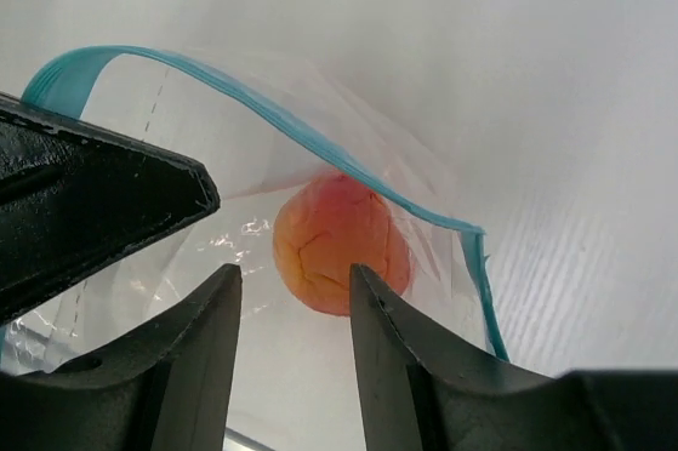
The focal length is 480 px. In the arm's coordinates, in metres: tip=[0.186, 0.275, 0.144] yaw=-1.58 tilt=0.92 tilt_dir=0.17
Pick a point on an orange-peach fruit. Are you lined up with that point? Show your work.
Orange-peach fruit: at (334, 227)
Where the gripper would land if lowered vertically: (327, 256)
Offset right in the image: about 0.003 m
Offset up in the image: about 0.013 m
Image right, in the arm's axes = (cos(yaw), sin(yaw)) = (cos(-1.58), sin(-1.58)) = (-0.009, -1.000)
Image up, in the arm's axes = (-sin(yaw), cos(yaw)) = (1.000, -0.009)
Move = offset right * image right + offset up * image up = 0.003 * (-0.009, -1.000) + 0.013 * (1.000, -0.009) = (0.013, -0.003) m
Goal = tip + move = (0.186, 0.275) + (0.013, -0.003) = (0.199, 0.272) m
Length of the move = sqrt(0.013^2 + (-0.003)^2) = 0.013 m
Lined up (within 0.02 m)? 0.013 < 0.02, so yes
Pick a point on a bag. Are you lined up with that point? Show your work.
Bag: at (307, 146)
Where the gripper would land if lowered vertically: (327, 256)
Offset right in the image: about -0.023 m
Offset up in the image: about 0.060 m
Image right, in the arm's axes = (cos(yaw), sin(yaw)) = (cos(-1.58), sin(-1.58)) = (-0.009, -1.000)
Image up, in the arm's axes = (-sin(yaw), cos(yaw)) = (1.000, -0.009)
Move = offset right * image right + offset up * image up = -0.023 * (-0.009, -1.000) + 0.060 * (1.000, -0.009) = (0.060, 0.022) m
Goal = tip + move = (0.186, 0.275) + (0.060, 0.022) = (0.246, 0.297) m
Length of the move = sqrt(0.060^2 + 0.022^2) = 0.064 m
Lined up (within 0.02 m)? 0.064 >= 0.02, so no
